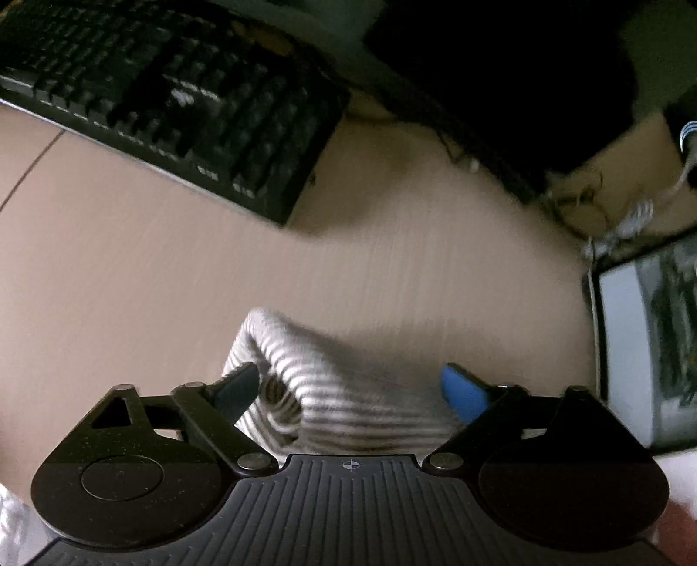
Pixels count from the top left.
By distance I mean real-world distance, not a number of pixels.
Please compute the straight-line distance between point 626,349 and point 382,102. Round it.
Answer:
My estimate is 20 inches.
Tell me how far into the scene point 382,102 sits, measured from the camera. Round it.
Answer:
13 inches from the camera.
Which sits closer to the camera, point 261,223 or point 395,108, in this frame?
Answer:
The nearer one is point 261,223.
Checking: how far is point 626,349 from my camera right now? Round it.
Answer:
Roughly 15 inches.
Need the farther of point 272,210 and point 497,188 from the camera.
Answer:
Point 497,188 sits farther back.
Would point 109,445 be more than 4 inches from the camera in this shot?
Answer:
no
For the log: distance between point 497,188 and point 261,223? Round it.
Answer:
Somewhere around 13 inches.
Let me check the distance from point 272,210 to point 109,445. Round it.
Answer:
I get 7 inches.
